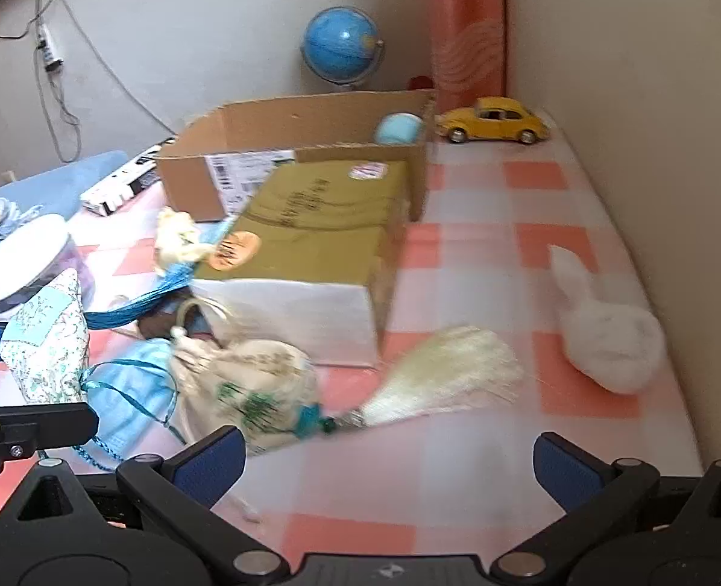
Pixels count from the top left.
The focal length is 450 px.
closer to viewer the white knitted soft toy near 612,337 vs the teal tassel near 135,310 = white knitted soft toy
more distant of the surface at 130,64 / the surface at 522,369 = surface at 130,64
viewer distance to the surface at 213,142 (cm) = 43.3
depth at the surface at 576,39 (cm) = 37.5
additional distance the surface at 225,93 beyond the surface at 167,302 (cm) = 107.1
